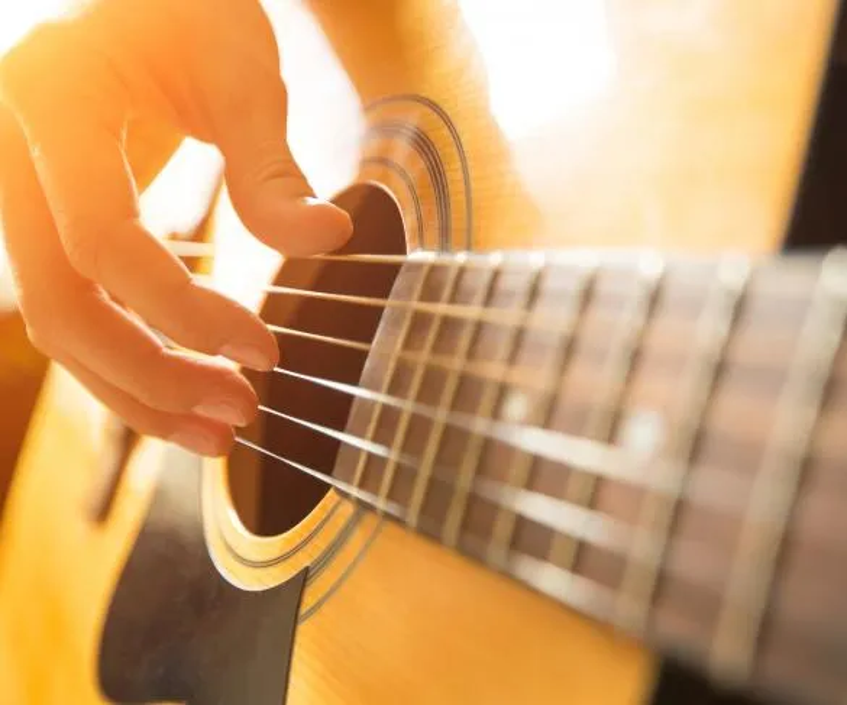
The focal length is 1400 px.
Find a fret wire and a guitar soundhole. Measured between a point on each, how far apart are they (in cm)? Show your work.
Fret wire: at (681, 448), depth ≈ 21.5 cm
Guitar soundhole: at (304, 398), depth ≈ 32.8 cm
Difference in the image plane ≈ 6.8 cm
Depth difference = 32.8 − 21.5 = 11.3 cm
Straight-line distance = √(difference in the image plane² + depth difference²) = √(6.8² + 11.3²) = 13.2 cm
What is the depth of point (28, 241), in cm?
31.6
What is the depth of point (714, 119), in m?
0.235
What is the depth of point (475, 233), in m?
0.271
